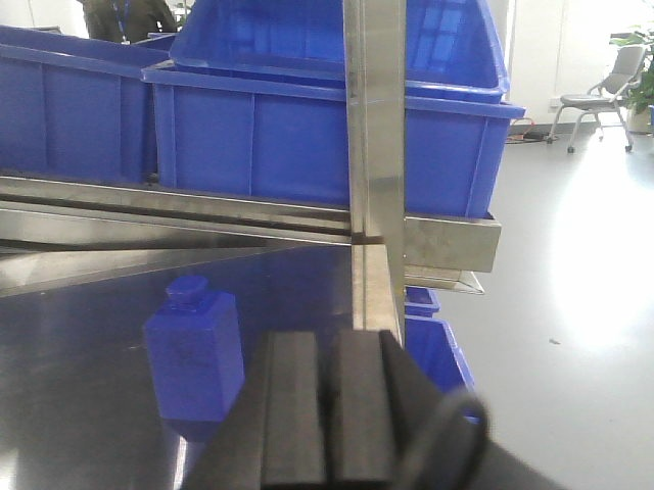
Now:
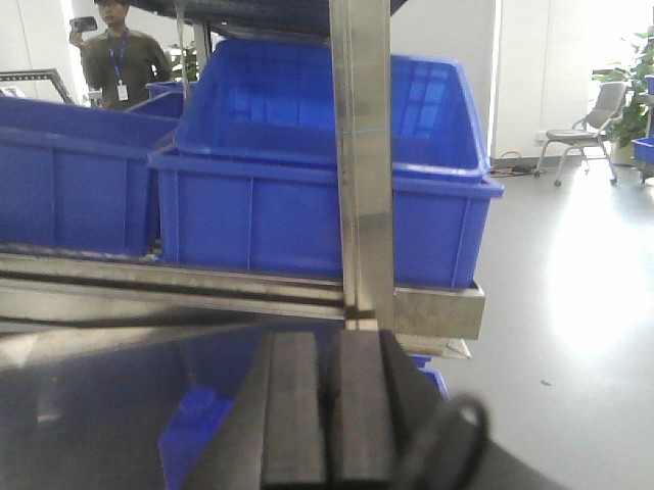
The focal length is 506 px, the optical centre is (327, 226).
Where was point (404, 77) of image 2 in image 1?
[419, 2]
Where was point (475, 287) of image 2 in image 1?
[491, 218]
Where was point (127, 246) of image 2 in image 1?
[123, 173]
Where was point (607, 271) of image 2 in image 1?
[619, 235]
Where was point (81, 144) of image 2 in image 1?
[72, 59]
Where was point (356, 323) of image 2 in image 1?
[363, 247]
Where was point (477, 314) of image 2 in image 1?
[492, 245]
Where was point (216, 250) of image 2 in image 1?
[216, 175]
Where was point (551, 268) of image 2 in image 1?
[561, 233]
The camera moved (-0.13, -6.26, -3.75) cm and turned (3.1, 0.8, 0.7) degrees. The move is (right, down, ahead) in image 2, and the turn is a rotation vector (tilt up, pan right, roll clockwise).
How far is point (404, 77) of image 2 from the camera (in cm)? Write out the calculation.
In image 1: (419, 2)
Lens distortion: small
Without the rotation = (419, 2) rotated by (-3.1, -0.8, -0.7) degrees = (407, 33)
Shift in y = 33 - 77 = -44 px
Pixels from centre = 33 - 226 = -193 px
Depth = (focal length · move down - pixels from centre · move ahead) / shift = (506 · (-6.26) - (-193) · (-3.75)) / (-44) = (-3167.56 - 723.75) / (-44) = -3891.31 / (-44) = 88.4 cm
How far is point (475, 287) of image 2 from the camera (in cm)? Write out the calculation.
In image 1: (491, 218)
Lens distortion: small
Without the rotation = (491, 218) rotated by (-3.1, -0.8, -0.7) degrees = (483, 243)
Shift in y = 243 - 287 = -44 px
Pixels from centre = 243 - 226 = 17 px
Depth = (focal length · move down - pixels from centre · move ahead) / shift = (506 · (-6.26) - 17 · (-3.75)) / (-44) = (-3167.56 - (-63.75)) / (-44) = -3103.81 / (-44) = 70.5 cm
